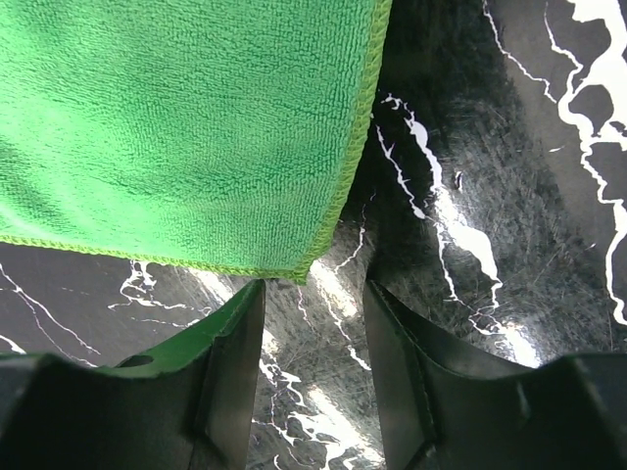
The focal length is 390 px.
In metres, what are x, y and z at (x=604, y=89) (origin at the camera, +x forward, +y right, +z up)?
(0.106, 0.080, 0.042)

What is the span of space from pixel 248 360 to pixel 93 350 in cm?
12.4

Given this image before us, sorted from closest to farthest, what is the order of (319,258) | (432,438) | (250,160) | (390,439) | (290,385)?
1. (432,438)
2. (390,439)
3. (250,160)
4. (319,258)
5. (290,385)

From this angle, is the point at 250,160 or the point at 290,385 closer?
the point at 250,160

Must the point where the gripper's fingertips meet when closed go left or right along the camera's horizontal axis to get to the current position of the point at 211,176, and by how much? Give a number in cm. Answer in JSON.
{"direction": "left", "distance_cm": 3.4}

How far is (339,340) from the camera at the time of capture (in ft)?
0.548

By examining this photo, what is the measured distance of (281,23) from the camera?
0.103 meters

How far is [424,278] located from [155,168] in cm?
10.5

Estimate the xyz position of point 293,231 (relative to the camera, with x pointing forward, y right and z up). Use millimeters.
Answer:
(137, -9, 3)

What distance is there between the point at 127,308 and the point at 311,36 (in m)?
0.141

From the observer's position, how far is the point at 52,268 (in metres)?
0.169

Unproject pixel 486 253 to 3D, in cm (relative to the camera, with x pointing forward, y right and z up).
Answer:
(13.6, 6.0, -0.5)

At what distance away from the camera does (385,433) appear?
0.357 feet

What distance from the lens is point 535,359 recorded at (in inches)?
6.22

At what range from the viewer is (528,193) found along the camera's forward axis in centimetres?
12.3

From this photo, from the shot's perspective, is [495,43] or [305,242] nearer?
[495,43]

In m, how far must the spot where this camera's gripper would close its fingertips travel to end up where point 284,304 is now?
0.018

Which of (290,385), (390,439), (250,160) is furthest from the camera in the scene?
(290,385)

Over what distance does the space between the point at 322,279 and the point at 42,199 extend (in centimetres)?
11.0

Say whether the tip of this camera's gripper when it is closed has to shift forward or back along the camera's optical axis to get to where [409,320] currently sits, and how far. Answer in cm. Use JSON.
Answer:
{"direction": "back", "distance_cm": 4.9}

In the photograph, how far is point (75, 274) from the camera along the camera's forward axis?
168 millimetres

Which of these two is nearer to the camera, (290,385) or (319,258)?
(319,258)

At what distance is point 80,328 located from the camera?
18.6 cm

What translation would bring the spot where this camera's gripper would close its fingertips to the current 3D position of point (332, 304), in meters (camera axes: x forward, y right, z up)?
(0.008, 0.008, -0.007)

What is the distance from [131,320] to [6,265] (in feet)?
0.197

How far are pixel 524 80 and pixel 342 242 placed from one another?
76 millimetres

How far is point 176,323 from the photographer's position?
6.89 inches
